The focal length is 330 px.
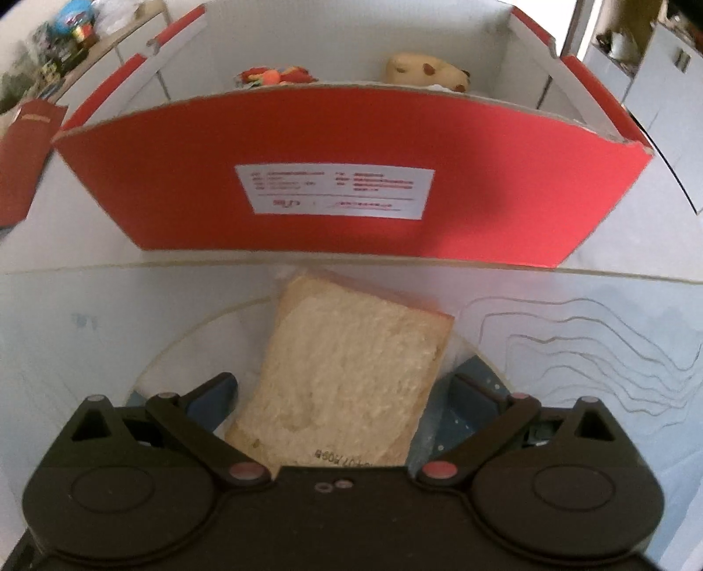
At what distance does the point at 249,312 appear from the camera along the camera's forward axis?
17.3 centimetres

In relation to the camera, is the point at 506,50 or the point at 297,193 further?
the point at 506,50

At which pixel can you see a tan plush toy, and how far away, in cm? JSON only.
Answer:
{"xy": [426, 73], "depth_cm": 20.2}

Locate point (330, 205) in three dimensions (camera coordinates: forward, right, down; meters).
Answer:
(0.141, -0.007, -0.042)

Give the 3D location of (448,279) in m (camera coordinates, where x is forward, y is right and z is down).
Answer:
(0.175, 0.057, -0.012)

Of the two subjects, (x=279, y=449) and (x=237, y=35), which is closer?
(x=279, y=449)

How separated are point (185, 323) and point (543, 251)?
0.207 meters

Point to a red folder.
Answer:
(26, 149)

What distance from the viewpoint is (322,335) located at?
0.139 m

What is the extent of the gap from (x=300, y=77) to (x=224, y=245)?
123 millimetres

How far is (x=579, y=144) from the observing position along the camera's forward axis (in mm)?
85

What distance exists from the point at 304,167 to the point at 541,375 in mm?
157

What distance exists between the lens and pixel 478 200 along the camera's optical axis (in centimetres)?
12.7

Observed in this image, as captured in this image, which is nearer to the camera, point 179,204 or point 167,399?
point 167,399

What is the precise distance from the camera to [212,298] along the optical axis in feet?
0.581

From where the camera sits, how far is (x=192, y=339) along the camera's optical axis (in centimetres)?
16.7

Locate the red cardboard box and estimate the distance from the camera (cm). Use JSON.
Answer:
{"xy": [343, 188], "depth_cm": 13.0}

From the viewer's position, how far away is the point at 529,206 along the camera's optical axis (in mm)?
124

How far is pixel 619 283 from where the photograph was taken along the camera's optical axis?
0.562 feet

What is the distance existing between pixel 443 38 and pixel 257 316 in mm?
272
